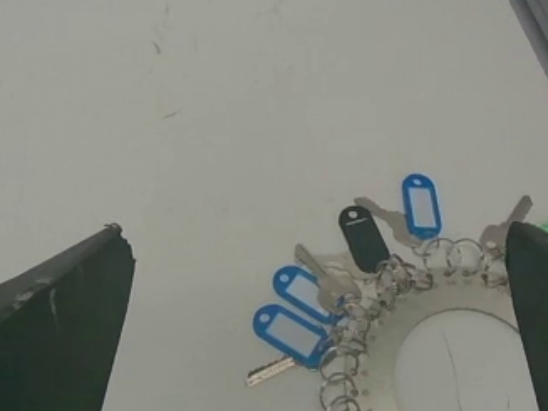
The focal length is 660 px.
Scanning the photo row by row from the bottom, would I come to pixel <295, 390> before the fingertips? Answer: yes
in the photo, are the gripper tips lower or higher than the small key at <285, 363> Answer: higher
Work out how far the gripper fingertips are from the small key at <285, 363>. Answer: 234 mm
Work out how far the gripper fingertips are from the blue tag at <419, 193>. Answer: 284 mm
